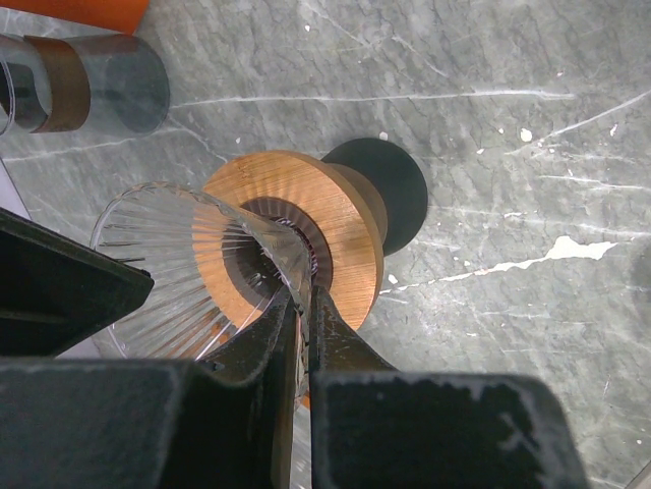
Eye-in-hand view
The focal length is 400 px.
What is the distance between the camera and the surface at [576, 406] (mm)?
294
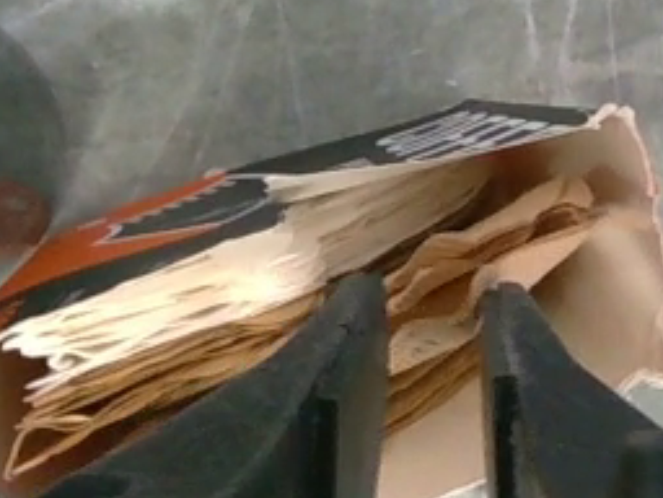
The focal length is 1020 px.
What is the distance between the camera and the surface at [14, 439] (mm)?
201
